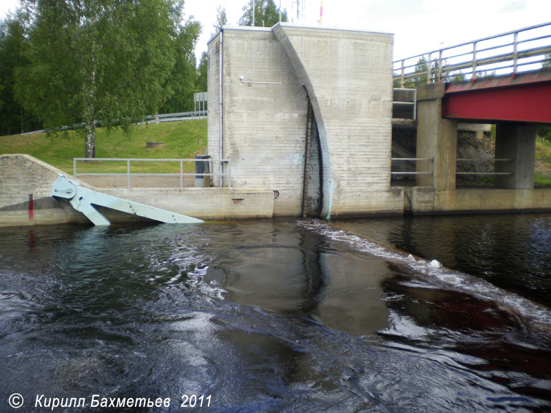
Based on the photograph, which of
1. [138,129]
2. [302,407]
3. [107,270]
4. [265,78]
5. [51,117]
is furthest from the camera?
[138,129]

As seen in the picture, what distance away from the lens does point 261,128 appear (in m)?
18.4

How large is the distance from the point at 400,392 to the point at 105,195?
1260 cm

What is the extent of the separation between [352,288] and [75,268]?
5.98 meters

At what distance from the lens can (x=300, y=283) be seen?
1019 centimetres

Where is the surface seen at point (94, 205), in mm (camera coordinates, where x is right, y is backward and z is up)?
(-5969, -16672, 34)

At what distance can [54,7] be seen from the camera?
26.6 metres

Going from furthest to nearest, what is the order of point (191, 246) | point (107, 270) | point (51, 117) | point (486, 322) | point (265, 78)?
point (51, 117)
point (265, 78)
point (191, 246)
point (107, 270)
point (486, 322)

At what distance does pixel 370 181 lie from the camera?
18672 mm

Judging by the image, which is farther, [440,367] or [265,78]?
[265,78]

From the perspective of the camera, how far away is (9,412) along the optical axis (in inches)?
207

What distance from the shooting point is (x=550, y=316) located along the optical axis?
8.23 m

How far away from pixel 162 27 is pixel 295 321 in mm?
28397

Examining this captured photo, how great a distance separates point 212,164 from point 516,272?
11722 millimetres

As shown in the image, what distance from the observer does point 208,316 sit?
8102 mm

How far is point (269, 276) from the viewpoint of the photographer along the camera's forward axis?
1072 cm

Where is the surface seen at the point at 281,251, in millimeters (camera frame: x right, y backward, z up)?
(151, -13094, -1165)

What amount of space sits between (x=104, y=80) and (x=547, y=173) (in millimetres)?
24135

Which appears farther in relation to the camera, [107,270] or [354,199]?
[354,199]

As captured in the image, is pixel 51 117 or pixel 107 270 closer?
pixel 107 270

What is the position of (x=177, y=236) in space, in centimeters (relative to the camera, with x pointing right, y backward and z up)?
(-287, -1480, -88)

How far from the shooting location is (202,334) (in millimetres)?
7312

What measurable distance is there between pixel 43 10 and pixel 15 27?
1969 cm
